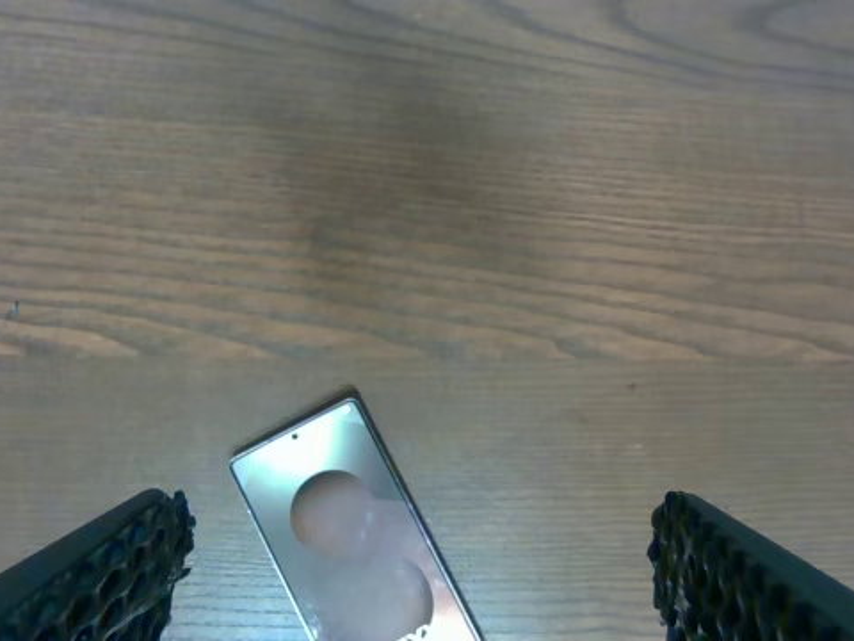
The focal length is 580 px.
Which direction, left or right, aligns the end effector with the phone?
Answer: Left
What depth does the camera see the phone at? (in inches)
Answer: 12.4 in
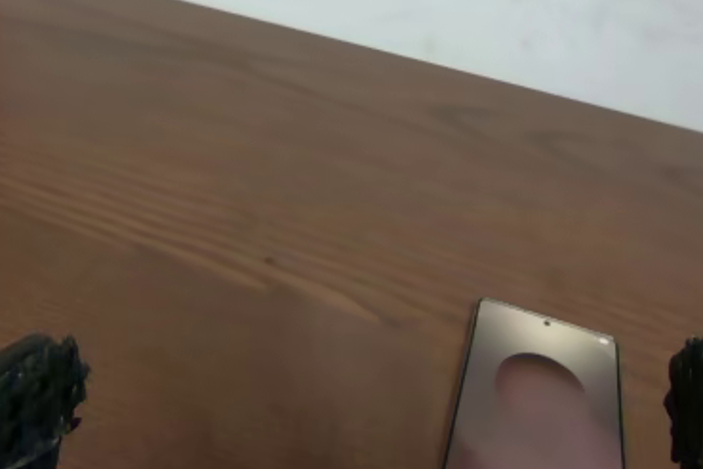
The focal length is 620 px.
Which direction, left or right, aligns the end effector with the phone at pixel (534, 435)?
Answer: Right
What depth does the camera see the phone at pixel (534, 435) at? (in inches)
Answer: 11.0 in
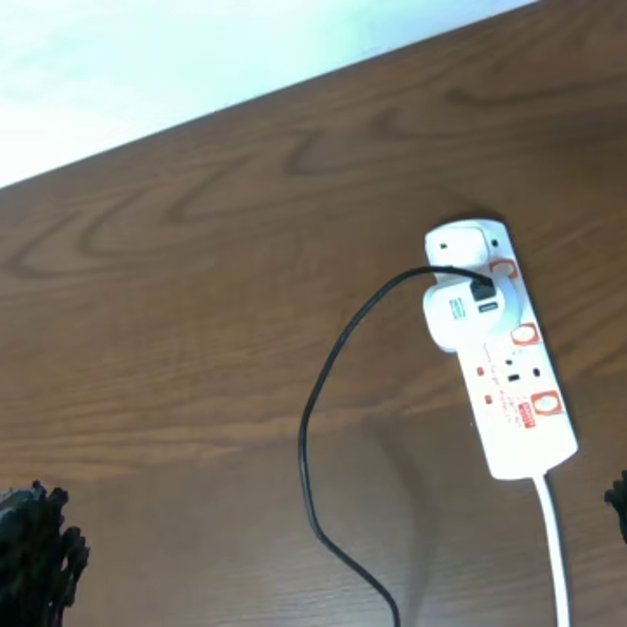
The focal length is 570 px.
Which direction, left or right, aligns the end effector with the white adapter at pixel (483, 321)?
Answer: Right
What depth does the camera see the white adapter at pixel (483, 321) at? (in inches)
Answer: 16.4 in
